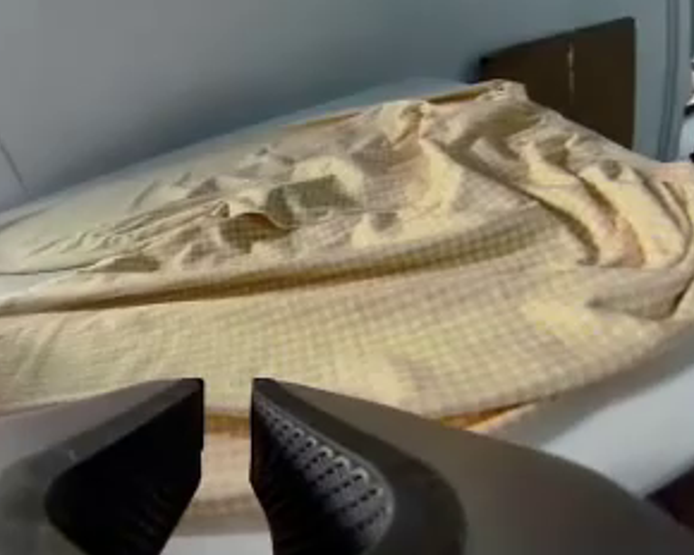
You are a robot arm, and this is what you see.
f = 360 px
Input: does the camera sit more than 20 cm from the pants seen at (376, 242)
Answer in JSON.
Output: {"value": true}
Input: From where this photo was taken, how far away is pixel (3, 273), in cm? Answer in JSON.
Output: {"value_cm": 32.1}
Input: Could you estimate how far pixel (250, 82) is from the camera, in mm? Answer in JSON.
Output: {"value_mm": 629}
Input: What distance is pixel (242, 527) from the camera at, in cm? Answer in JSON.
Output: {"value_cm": 12.9}
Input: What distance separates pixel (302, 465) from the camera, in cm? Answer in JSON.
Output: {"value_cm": 8.7}
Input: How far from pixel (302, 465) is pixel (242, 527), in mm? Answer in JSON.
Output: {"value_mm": 72}
